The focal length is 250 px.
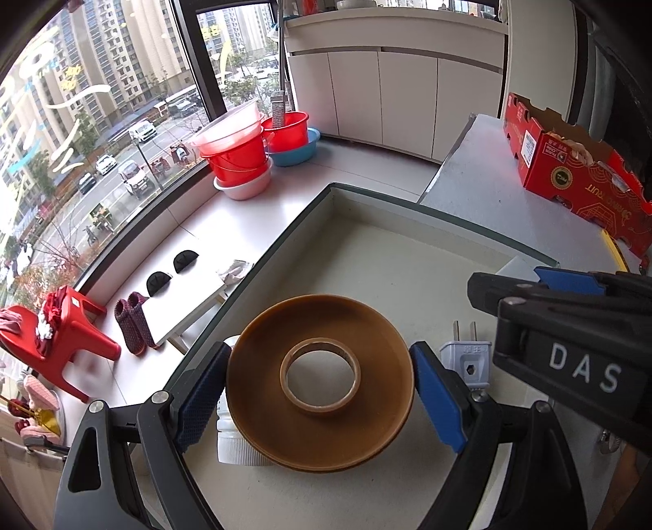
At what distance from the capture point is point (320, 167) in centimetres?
126.8

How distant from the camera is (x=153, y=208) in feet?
3.373

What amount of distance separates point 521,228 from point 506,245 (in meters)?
0.088

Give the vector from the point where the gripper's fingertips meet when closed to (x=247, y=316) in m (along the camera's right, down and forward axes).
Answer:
(-0.049, -0.009, 0.035)

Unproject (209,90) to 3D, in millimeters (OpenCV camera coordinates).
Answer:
(-576, -977, 934)

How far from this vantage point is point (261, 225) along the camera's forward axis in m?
1.065

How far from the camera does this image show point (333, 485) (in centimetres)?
10.5

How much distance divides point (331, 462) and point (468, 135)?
0.461 metres

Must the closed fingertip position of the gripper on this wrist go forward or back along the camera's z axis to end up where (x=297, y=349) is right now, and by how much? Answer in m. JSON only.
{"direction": "back", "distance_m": 0.024}

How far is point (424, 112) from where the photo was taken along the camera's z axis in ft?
2.975

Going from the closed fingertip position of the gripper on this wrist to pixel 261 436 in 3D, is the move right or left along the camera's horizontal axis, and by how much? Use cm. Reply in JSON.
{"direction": "left", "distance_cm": 2.3}

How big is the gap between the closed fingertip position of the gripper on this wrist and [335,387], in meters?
0.034

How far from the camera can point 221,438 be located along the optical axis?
0.095m

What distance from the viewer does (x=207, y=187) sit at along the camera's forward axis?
1234 millimetres

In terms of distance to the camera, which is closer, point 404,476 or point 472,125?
point 404,476

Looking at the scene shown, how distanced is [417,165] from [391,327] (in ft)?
4.308

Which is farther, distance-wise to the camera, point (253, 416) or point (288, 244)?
point (288, 244)

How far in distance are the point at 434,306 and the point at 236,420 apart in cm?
14.3

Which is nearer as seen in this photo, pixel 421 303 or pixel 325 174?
pixel 421 303

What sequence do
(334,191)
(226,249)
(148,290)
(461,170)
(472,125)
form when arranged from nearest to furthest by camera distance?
(334,191), (461,170), (472,125), (148,290), (226,249)

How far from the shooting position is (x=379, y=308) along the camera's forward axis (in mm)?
168

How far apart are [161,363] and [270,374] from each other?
883mm

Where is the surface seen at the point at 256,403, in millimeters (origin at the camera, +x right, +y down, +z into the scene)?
(-27, 53, 95)

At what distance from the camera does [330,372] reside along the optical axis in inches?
5.76

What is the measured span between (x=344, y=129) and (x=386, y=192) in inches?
21.22

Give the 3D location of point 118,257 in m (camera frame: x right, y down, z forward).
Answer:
(-1.008, -0.102, 0.953)

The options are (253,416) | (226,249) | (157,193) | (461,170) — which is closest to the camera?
(253,416)
